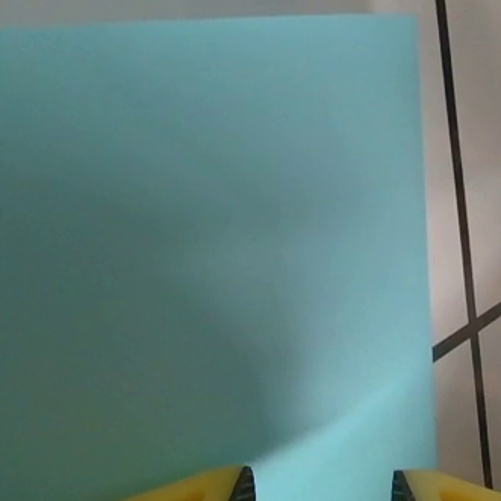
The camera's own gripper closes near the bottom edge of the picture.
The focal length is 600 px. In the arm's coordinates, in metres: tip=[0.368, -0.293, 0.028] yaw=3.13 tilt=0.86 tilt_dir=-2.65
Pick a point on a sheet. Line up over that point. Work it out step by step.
Sheet: pixel (136, 244)
Spot straight below the gripper: (260, 468)
Offset right in the picture ≈ -0.022 m
Offset up in the picture ≈ 0.040 m
Picture right, in the arm's axes = (cos(yaw), sin(yaw)) = (cos(3.13), sin(3.13)) = (-1.000, 0.012)
Picture up, in the arm's axes = (-sin(yaw), cos(yaw)) = (-0.012, -1.000)
Move = offset right · picture right + offset up · picture up = -0.022 · (-1.000, 0.012) + 0.040 · (-0.012, -1.000) = (0.022, -0.040) m
Goal = tip + move = (0.368, -0.293) + (0.022, -0.040) = (0.390, -0.333) m
Distance to move = √(0.022² + (-0.040)²) = 0.046 m
Lined up before the move (within 0.02 m)? 0.046 ≥ 0.02, so no
